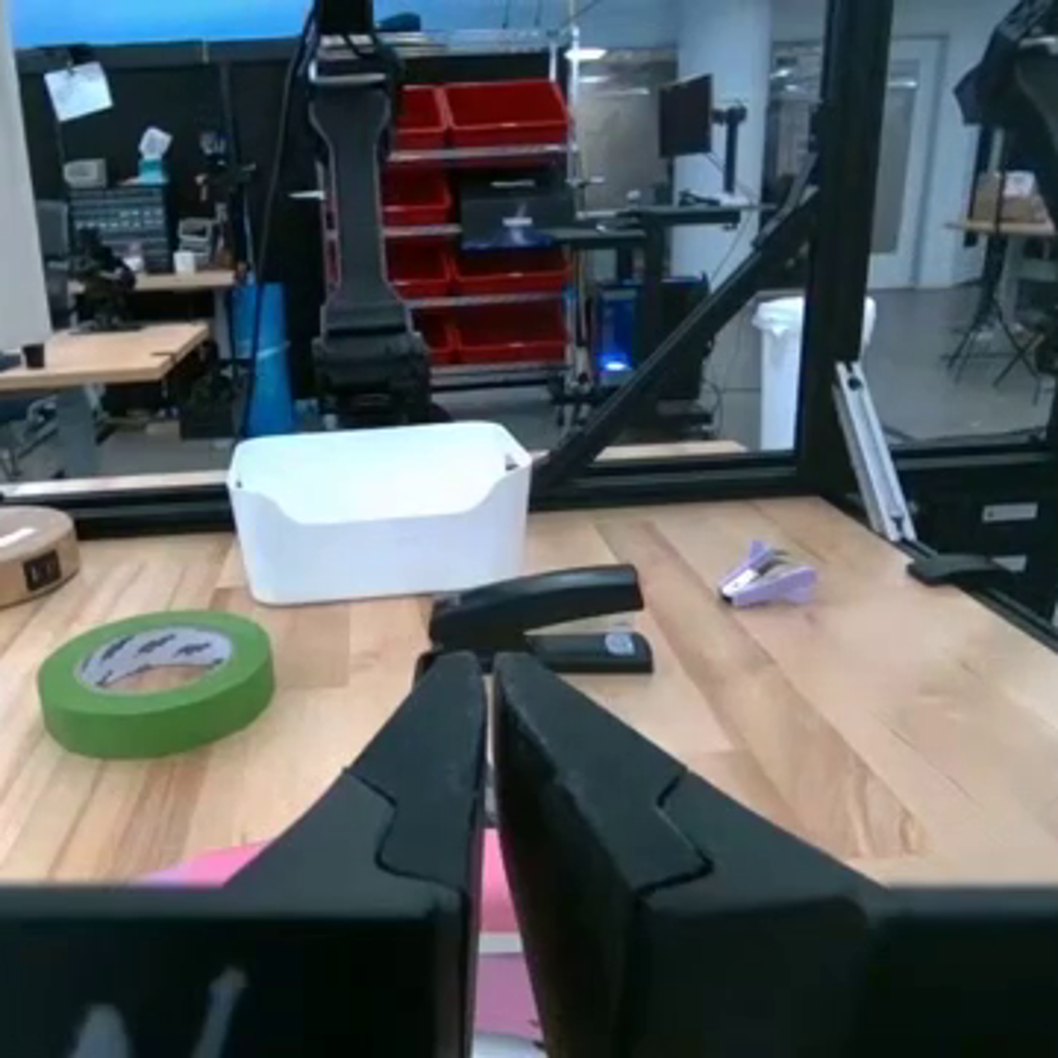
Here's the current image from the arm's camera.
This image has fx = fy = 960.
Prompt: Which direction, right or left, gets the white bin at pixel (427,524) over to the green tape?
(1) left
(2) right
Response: 1

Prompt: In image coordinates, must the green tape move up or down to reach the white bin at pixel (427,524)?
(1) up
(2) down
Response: 1

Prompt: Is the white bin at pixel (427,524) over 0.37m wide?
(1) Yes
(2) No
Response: 2

